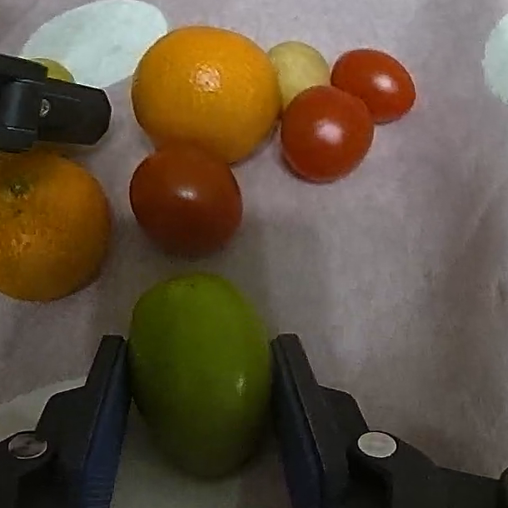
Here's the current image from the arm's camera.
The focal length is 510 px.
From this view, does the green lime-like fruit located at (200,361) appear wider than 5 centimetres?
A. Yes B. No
B.
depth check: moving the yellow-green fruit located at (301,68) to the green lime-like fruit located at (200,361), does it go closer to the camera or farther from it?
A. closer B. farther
A.
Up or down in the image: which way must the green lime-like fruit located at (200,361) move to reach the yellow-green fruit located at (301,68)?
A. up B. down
A.
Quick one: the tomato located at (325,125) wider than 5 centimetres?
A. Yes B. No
B.
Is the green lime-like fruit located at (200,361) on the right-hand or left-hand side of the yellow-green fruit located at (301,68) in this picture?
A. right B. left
B.
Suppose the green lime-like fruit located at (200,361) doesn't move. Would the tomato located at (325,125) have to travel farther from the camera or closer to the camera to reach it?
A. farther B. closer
B.
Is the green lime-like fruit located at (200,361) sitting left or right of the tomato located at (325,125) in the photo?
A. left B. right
A.
